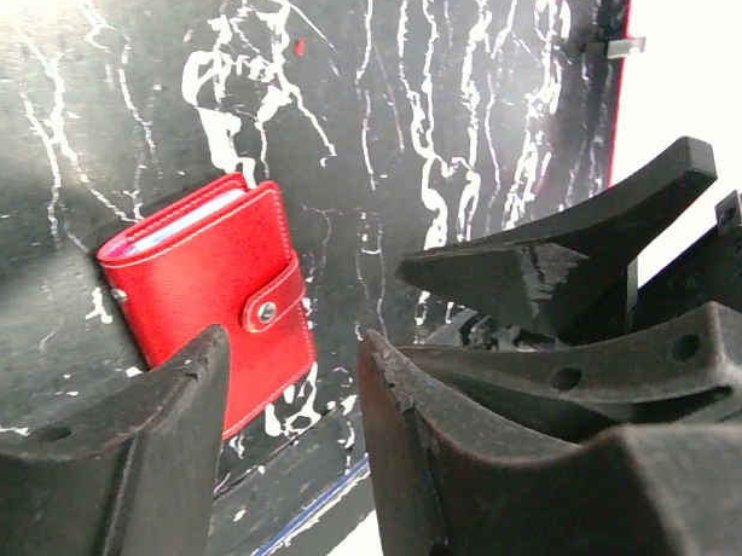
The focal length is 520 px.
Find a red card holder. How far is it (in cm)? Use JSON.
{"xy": [216, 277], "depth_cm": 21.1}
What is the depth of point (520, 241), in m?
0.206
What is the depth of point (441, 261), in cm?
22.8
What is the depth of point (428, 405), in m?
0.085
